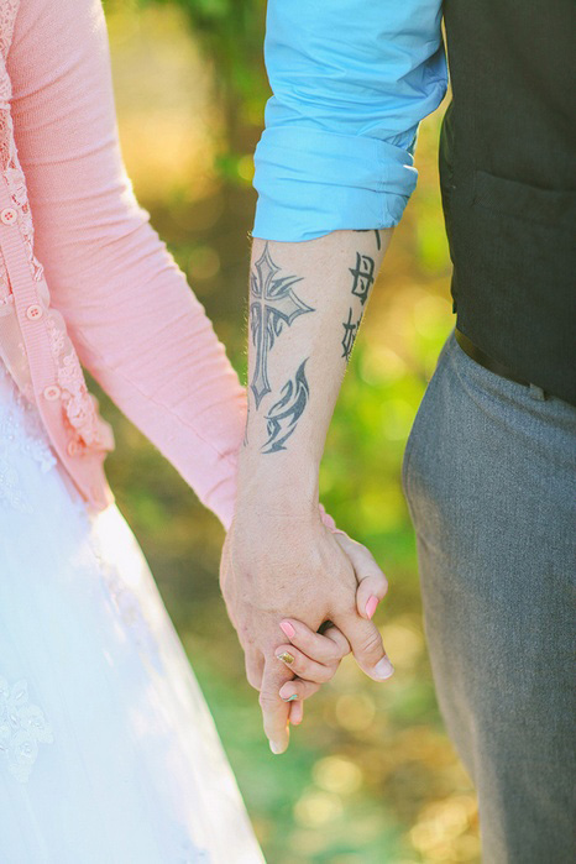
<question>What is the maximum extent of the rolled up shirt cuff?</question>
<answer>Measured end to end, the rolled up shirt cuff is approximately 12.8 cm.</answer>
